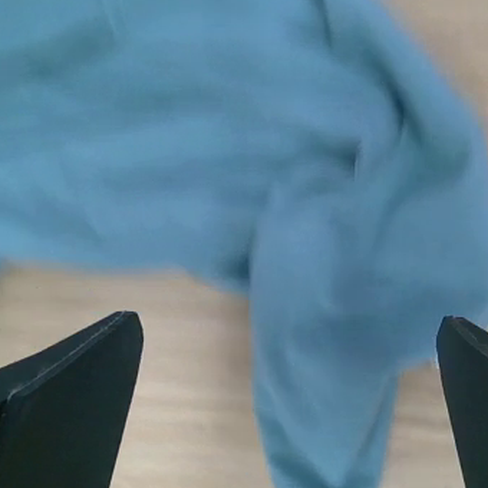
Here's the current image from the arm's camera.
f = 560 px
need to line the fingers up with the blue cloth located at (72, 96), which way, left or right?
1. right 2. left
2
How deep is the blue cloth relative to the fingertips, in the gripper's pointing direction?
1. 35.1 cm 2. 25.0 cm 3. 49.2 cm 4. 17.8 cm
4
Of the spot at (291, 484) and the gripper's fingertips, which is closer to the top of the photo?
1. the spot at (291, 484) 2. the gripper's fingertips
2
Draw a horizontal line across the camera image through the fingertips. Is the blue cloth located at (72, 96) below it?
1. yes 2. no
2
